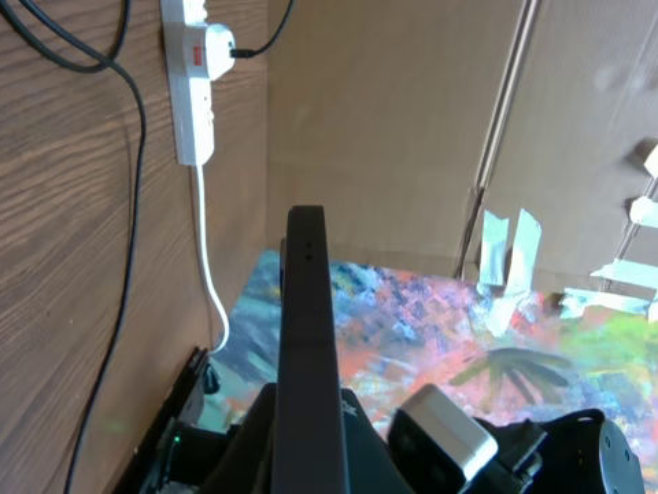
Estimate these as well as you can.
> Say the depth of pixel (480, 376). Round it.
Estimated at 1.10 m.
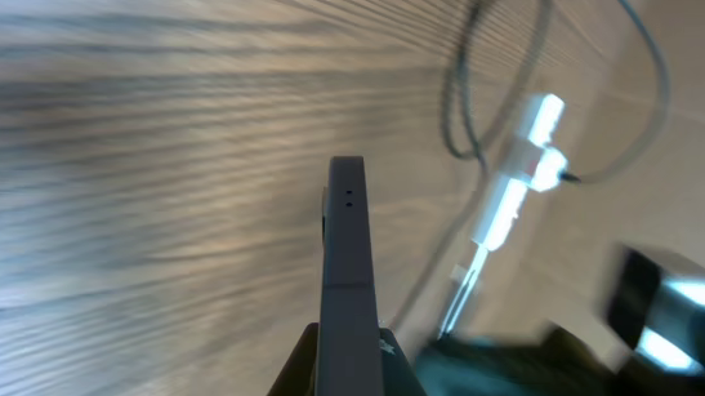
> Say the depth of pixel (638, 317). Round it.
Estimated at 0.17 m.
